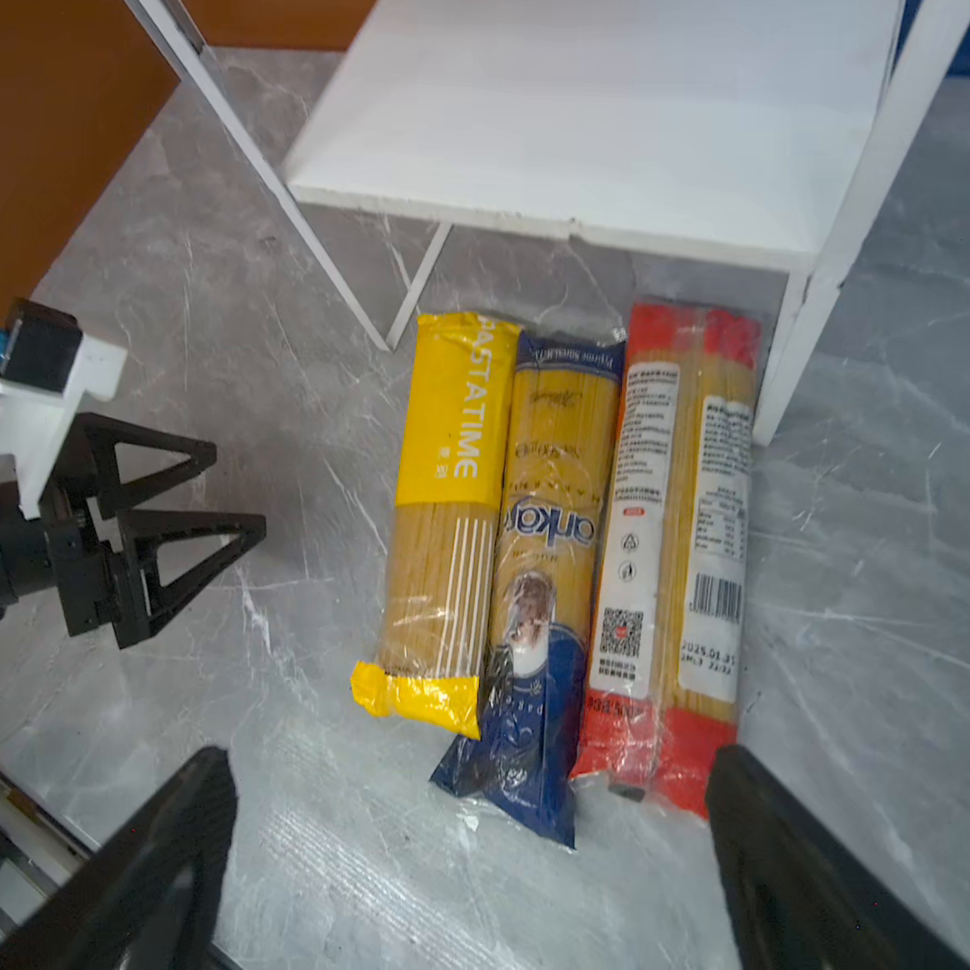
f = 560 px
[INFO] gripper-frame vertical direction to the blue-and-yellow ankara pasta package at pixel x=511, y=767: down
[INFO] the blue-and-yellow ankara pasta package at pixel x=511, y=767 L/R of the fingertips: right
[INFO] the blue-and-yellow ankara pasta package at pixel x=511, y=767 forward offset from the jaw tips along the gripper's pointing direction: 5.3in
